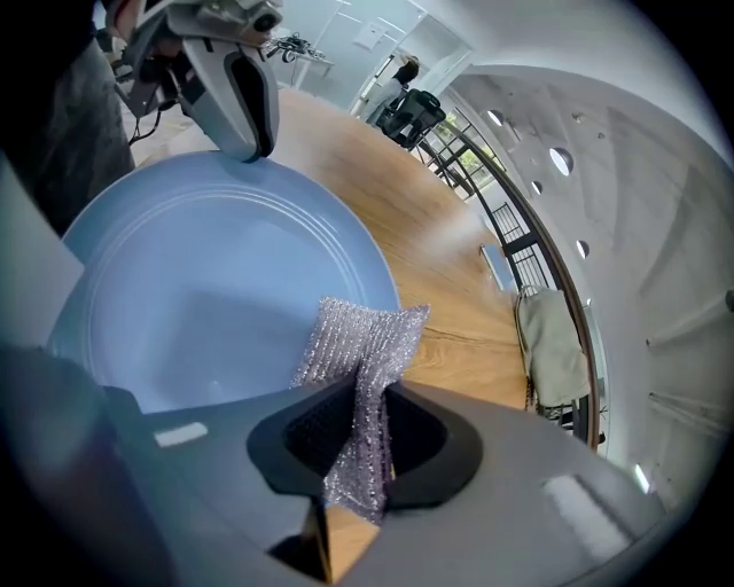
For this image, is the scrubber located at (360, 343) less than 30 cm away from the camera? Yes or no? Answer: yes
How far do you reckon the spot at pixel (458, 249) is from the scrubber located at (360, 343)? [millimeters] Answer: 308 mm
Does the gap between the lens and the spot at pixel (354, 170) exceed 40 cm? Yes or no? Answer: no
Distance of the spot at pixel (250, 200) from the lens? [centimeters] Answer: 11 cm
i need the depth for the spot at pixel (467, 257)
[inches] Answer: 13 in
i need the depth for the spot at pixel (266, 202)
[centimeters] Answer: 12 cm
